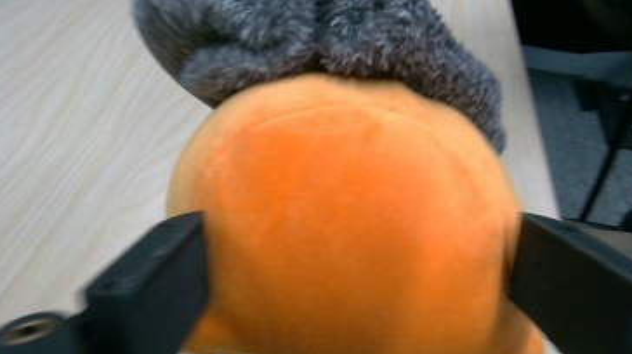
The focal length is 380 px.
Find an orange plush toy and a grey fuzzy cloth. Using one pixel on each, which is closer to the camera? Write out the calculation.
Orange plush toy: at (341, 172), depth ≈ 8.8 cm
Grey fuzzy cloth: at (228, 44), depth ≈ 11.2 cm
Depths: 8.8 < 11.2
Closer: orange plush toy
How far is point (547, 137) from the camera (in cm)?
117.2
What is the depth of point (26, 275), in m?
0.201
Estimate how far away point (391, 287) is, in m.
0.088
